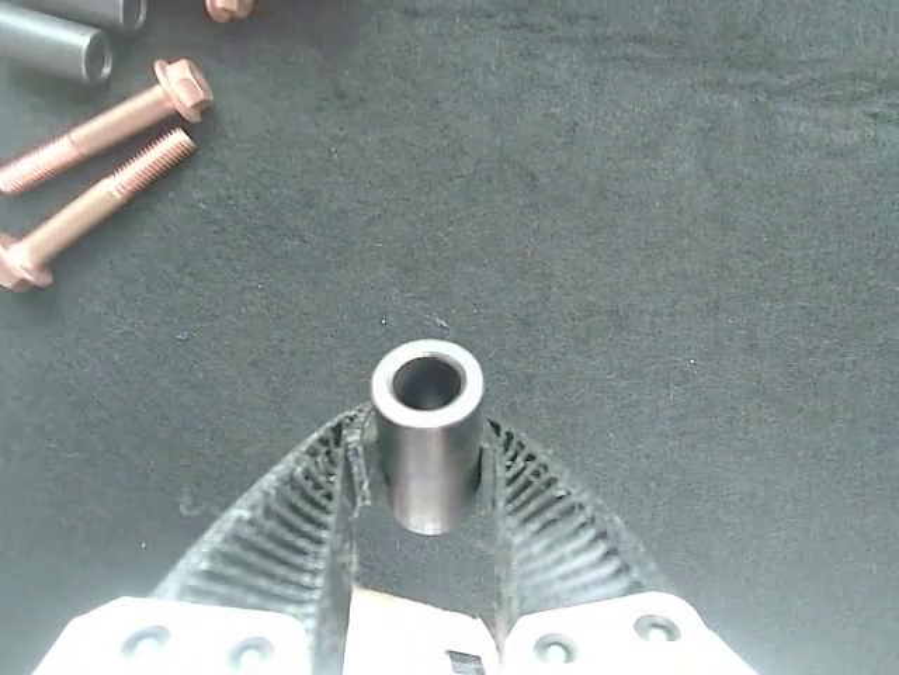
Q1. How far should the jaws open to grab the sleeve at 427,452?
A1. 1.9 cm wide.

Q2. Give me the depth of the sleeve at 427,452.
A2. The sleeve at 427,452 sits about 11.0 cm away.

